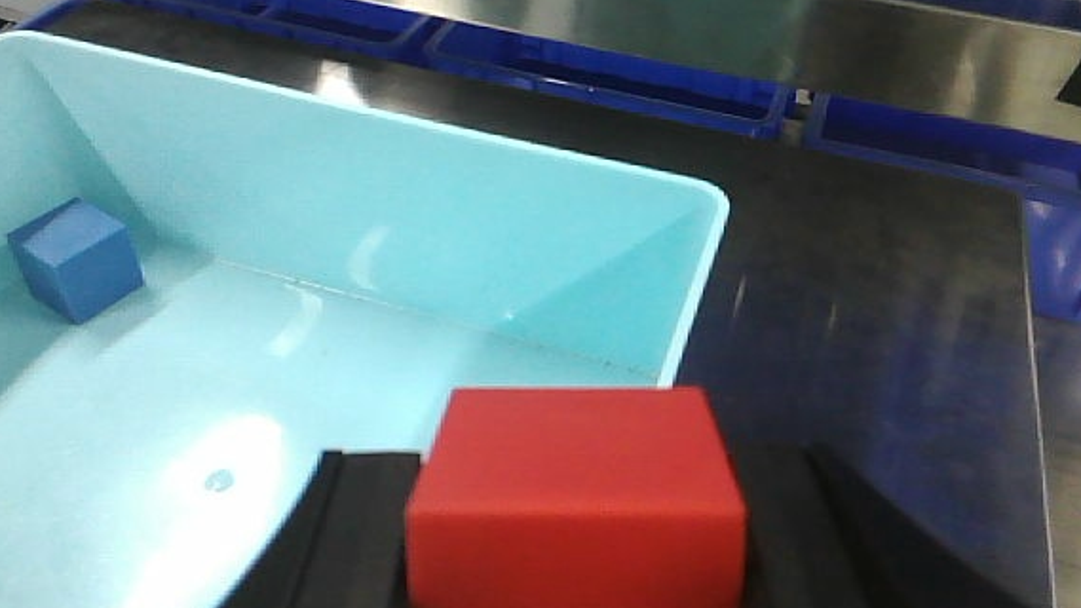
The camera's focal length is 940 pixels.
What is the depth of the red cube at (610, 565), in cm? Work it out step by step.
True size ≈ 3.3 cm
Edge pixels: (407, 565), (745, 565)
Size in the image = 745 − 407 = 338 px
Distance = focal length × true size ÷ size in the image = 940 × 3.3 ÷ 338 = 9.2 cm
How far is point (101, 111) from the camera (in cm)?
41.9
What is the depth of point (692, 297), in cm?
31.5
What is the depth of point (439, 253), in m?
0.407
